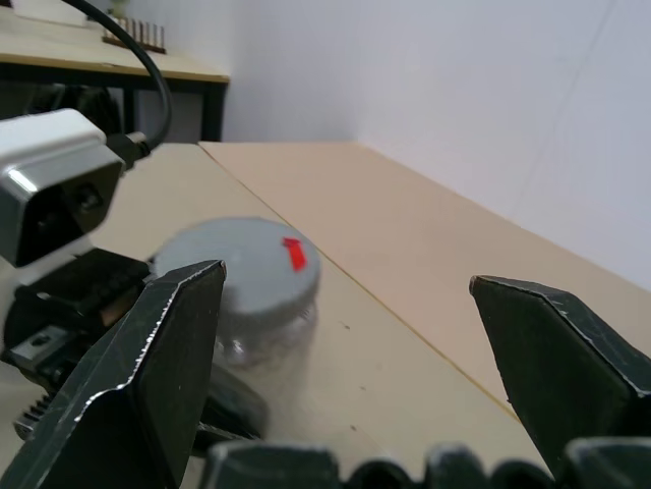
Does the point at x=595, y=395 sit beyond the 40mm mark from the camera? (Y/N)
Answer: Y
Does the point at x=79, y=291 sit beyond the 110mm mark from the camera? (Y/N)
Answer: Y
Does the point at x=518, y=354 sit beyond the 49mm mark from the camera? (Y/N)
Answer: Y
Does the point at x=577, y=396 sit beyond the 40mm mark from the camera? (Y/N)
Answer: Y
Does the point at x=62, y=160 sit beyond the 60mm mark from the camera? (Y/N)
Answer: Y
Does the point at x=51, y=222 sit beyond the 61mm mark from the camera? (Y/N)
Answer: Y
